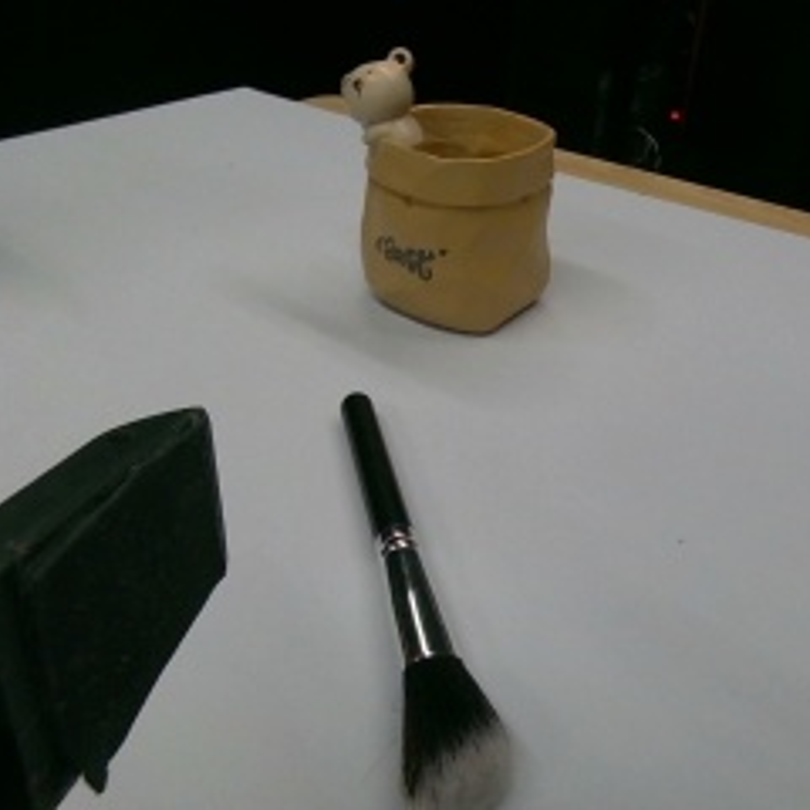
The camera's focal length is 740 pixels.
**Question:** Looking at the picture, what's the actual width of the holder at (464, 221)?
**Answer:** 0.077 m.

**Question:** Work out how far the powder brush at (413, 592) is from the camera's viewpoint.
**Answer:** 0.190 m.

